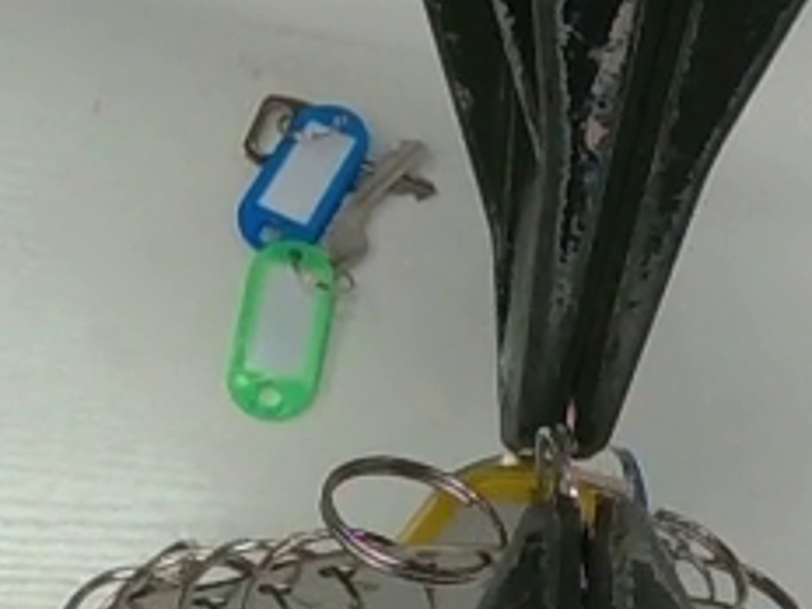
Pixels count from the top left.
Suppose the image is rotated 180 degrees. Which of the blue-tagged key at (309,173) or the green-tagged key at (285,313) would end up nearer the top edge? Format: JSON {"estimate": "the green-tagged key"}
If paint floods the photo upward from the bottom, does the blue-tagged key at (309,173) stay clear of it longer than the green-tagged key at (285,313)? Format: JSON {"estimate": "yes"}
